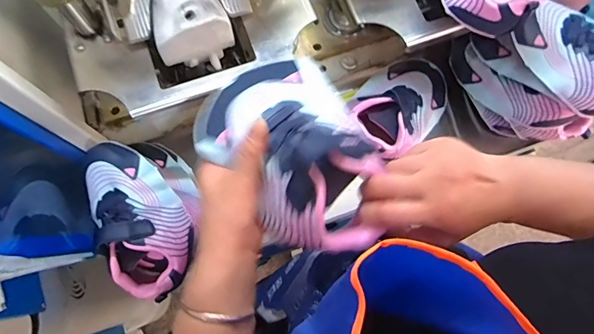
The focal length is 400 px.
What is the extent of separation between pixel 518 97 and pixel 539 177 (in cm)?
29.4

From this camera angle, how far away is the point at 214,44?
0.497 m

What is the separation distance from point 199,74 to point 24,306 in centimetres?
41.2

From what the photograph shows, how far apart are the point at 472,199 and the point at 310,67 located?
18.8 centimetres

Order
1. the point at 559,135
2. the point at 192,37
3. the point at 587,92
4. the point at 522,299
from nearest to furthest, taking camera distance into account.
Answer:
the point at 522,299, the point at 192,37, the point at 587,92, the point at 559,135

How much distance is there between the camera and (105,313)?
1039 mm

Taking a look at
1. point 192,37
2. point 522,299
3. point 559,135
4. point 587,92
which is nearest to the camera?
point 522,299

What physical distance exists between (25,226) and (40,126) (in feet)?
0.413

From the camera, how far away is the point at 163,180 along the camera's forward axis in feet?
1.711

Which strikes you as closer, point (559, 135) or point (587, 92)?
point (587, 92)

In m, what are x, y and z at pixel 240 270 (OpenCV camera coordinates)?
(-0.051, 0.092, 0.359)

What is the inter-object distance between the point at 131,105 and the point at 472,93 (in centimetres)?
52.1

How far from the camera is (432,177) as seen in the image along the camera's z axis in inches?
13.02

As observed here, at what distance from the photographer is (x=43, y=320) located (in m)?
0.600

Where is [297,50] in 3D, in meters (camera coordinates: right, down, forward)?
(0.001, -0.204, 0.695)

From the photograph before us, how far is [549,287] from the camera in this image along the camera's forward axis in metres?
0.308

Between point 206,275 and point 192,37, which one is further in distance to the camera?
point 192,37

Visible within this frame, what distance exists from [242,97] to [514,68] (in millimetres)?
434

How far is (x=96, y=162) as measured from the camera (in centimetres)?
52.3

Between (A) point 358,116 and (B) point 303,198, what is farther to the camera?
(A) point 358,116

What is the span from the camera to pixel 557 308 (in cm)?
30.0

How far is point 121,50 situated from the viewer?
53.9 cm

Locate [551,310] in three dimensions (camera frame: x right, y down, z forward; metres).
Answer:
(0.188, 0.106, 0.302)
